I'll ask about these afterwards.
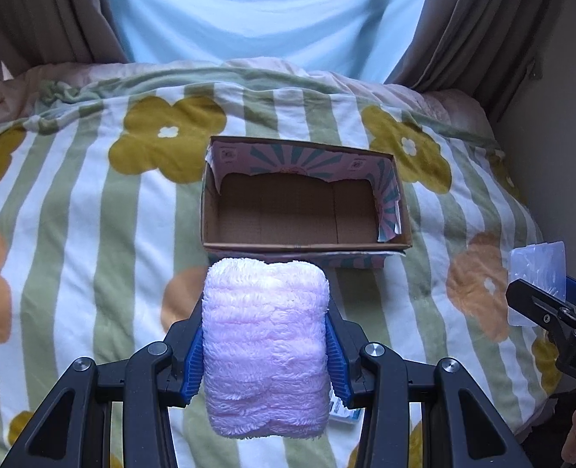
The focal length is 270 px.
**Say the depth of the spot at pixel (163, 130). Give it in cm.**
49.1

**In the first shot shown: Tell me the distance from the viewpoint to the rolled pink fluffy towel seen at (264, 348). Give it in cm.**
8.5

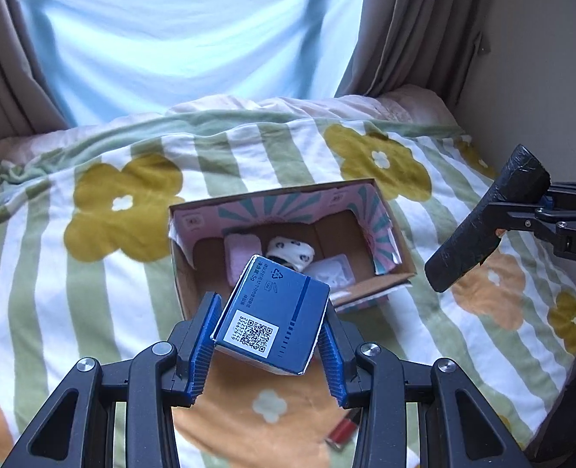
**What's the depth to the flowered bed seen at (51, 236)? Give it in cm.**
34.9

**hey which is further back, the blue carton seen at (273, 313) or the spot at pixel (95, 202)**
spot at pixel (95, 202)

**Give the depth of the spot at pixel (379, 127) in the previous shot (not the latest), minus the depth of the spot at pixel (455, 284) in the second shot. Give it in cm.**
12.6

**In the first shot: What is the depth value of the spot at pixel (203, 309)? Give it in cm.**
9.3

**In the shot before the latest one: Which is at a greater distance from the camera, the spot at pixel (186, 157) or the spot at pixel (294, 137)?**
spot at pixel (294, 137)

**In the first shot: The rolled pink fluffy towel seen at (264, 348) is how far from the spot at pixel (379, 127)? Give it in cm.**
65.0

